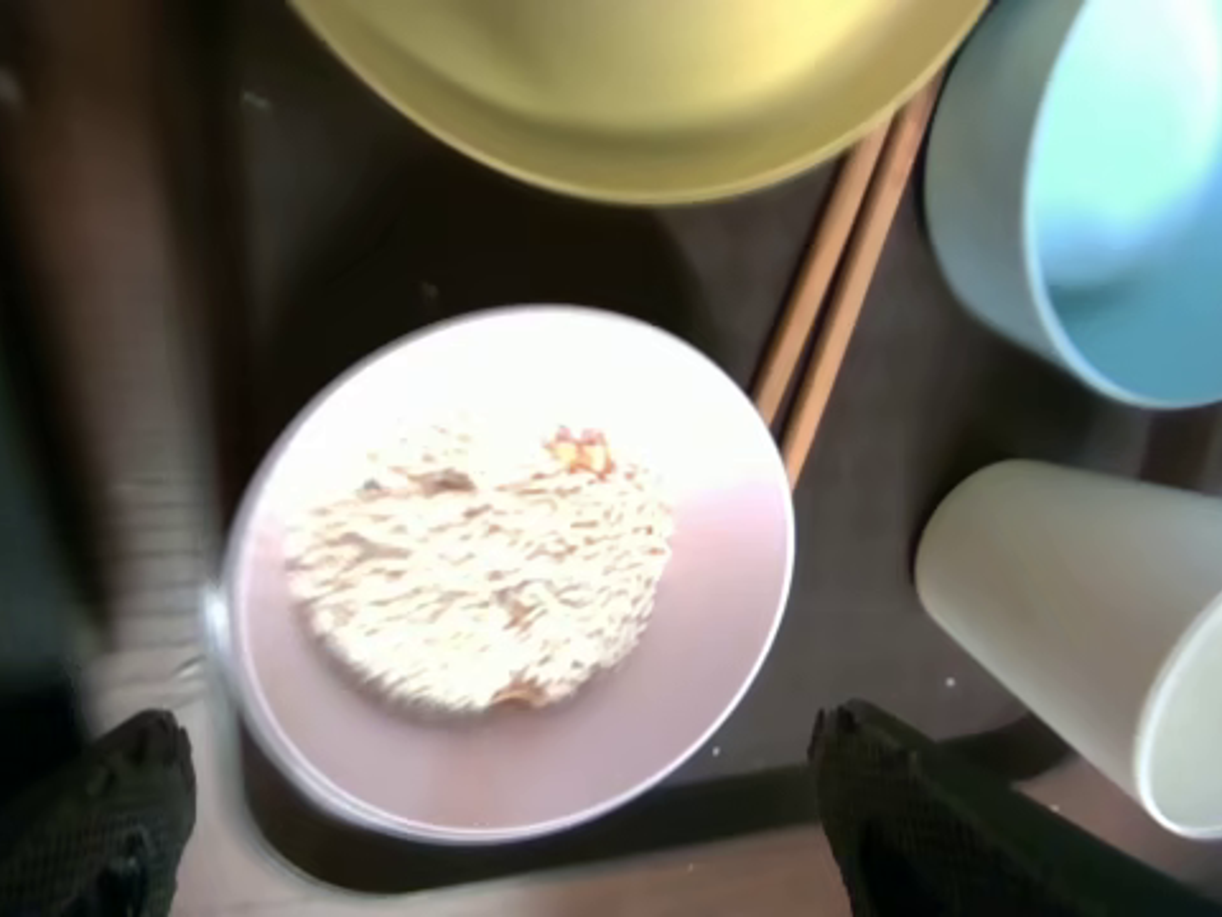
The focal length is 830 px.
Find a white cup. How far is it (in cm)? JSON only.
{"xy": [1108, 584], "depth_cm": 18.7}
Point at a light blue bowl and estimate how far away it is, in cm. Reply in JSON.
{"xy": [1113, 166], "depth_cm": 22.5}
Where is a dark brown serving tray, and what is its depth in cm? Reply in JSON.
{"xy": [390, 240], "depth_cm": 18.7}
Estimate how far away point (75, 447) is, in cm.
18.3
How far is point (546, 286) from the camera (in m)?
0.199
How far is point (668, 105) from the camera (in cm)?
18.9
